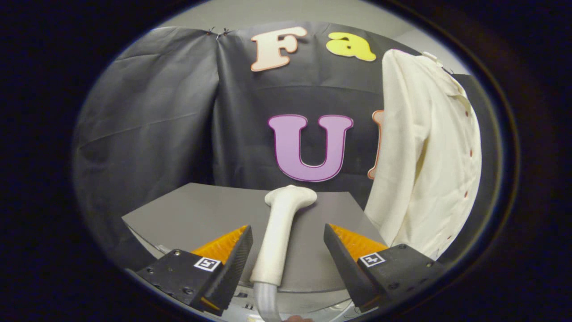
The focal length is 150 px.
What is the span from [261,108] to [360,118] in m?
0.380

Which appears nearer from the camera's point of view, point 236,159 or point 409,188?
point 409,188

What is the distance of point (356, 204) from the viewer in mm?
312

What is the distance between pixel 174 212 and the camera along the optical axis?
24.6cm

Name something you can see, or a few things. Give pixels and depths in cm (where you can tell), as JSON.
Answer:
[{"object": "shirt", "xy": [424, 156]}, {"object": "garment steamer", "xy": [279, 236], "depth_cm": 15.9}, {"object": "black cloth wall", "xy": [157, 125]}, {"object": "grey desk", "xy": [187, 214], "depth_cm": 24.5}, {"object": "translucent hose", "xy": [266, 304]}]

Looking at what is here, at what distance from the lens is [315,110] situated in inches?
19.45

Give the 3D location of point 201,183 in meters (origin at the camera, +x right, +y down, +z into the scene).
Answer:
(-0.347, 0.074, 0.506)

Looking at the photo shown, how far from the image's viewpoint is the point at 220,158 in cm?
54.4

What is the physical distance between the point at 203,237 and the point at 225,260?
16.2 cm

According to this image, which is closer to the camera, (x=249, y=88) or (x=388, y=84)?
(x=388, y=84)

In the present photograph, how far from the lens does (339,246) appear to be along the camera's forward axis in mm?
95

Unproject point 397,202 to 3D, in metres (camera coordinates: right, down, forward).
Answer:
(0.162, 0.061, 0.167)

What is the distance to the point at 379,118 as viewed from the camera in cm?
42.6

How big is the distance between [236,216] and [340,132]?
0.454m

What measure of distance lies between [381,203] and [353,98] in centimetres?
44.2

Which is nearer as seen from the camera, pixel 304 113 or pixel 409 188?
pixel 409 188

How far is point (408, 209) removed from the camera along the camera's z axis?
152 mm

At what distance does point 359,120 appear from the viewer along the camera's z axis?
46.7 cm
